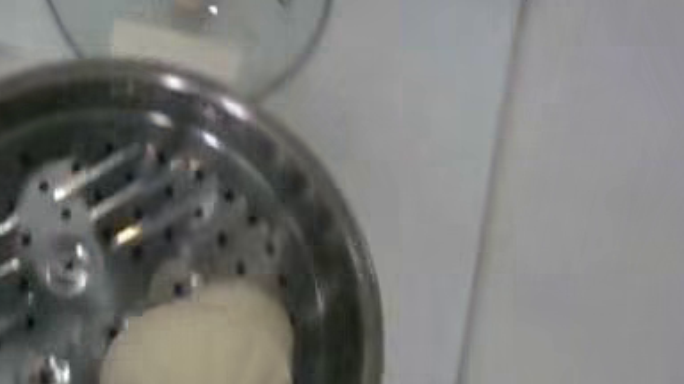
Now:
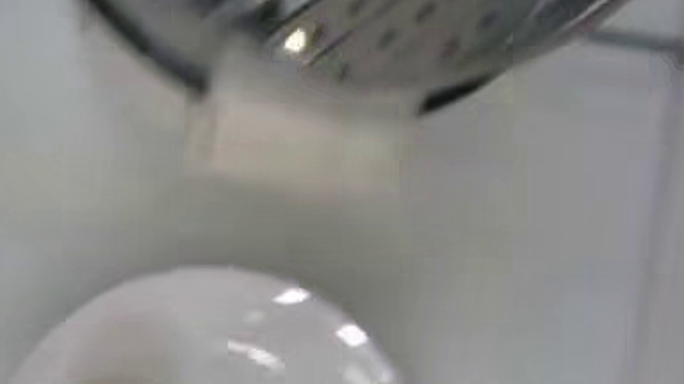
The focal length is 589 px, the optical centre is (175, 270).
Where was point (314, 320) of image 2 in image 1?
out of view
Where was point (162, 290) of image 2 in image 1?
out of view
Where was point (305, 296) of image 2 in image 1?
out of view
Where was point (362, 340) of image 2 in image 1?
out of view
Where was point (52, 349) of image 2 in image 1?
out of view
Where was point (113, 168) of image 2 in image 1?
out of view
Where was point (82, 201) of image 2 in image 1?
out of view
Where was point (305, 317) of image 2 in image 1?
out of view
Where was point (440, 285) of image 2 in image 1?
out of view
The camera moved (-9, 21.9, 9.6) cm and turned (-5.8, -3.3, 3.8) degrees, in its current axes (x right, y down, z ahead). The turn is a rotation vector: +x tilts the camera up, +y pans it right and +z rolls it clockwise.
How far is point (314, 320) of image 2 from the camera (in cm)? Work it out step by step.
Same point in image 1: out of view, so can't triangulate
Depth by eye ~ 41.5 cm
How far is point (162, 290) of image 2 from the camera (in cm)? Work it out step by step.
Same point in image 1: out of view, so can't triangulate
Depth by eye ~ 40.4 cm
